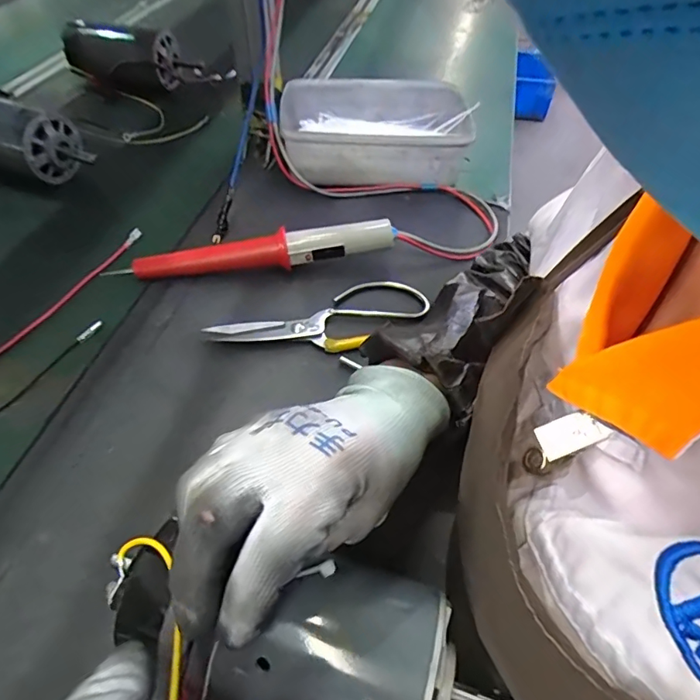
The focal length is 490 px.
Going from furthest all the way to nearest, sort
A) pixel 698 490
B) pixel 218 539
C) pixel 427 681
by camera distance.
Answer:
pixel 427 681 > pixel 218 539 > pixel 698 490

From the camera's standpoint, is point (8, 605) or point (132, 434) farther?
point (132, 434)

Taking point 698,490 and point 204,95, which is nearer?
point 698,490

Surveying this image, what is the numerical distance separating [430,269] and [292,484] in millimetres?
357

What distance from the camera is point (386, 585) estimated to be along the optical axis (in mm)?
243

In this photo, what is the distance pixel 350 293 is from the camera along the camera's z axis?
1.537ft

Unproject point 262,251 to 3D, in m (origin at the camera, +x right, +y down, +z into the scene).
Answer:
(-0.085, -0.096, 0.476)

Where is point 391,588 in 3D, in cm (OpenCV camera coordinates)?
(2.1, 11.8, 24.2)

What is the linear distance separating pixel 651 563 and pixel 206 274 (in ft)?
1.443

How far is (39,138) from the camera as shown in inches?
21.96

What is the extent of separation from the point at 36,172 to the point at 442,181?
1.565ft

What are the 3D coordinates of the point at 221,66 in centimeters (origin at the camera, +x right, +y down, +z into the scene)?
(-21.4, -47.4, 81.3)

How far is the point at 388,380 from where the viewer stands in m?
0.282

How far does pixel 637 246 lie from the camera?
0.170m

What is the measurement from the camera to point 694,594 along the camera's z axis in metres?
0.109

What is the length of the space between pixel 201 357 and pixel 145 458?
0.311 feet

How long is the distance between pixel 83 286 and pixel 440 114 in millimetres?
488

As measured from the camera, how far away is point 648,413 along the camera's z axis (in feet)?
0.444

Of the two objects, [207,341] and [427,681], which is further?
[207,341]

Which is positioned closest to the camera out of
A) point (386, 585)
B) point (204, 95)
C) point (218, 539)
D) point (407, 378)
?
point (218, 539)

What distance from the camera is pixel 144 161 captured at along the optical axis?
65.5 centimetres

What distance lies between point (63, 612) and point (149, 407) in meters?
0.146

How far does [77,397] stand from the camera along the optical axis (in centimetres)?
38.8
